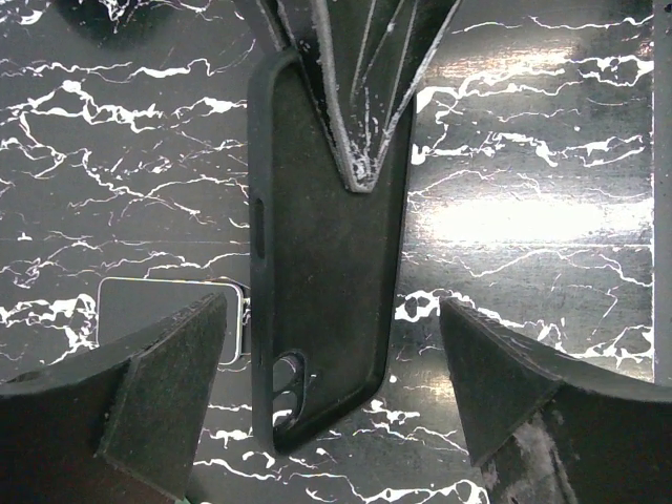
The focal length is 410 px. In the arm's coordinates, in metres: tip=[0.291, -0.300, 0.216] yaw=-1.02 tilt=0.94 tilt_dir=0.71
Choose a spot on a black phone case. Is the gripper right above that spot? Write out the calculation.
Black phone case: pixel (326, 240)
Where the gripper would land: (340, 306)
Offset right in the picture ≈ -0.002 m
Offset up in the picture ≈ 0.025 m
Picture right, in the arm's axes = (cos(yaw), sin(yaw)) = (cos(-1.02), sin(-1.02)) = (0.523, -0.852)
Picture up, in the arm's axes = (-sin(yaw), cos(yaw)) = (0.852, 0.523)
Move = offset right × picture right + offset up × picture up = -0.002 × (0.523, -0.852) + 0.025 × (0.852, 0.523) = (0.020, 0.015) m
New position = tip + move = (0.291, -0.300) + (0.020, 0.015) = (0.311, -0.285) m
Length of the move = √(0.020² + 0.015²) = 0.025 m
Lined up (within 0.02 m)? 0.025 ≥ 0.02, so no
